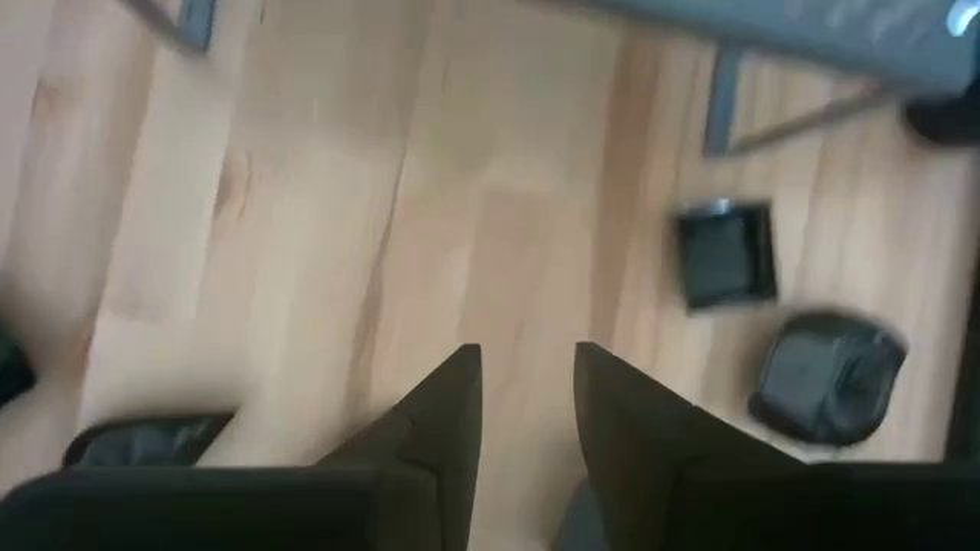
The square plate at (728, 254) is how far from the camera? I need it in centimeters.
29.9 centimeters
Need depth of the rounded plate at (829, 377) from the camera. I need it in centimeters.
29.1 centimeters
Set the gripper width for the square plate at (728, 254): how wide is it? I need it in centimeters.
5.8 centimeters
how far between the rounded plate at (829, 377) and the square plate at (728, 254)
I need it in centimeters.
9.2 centimeters
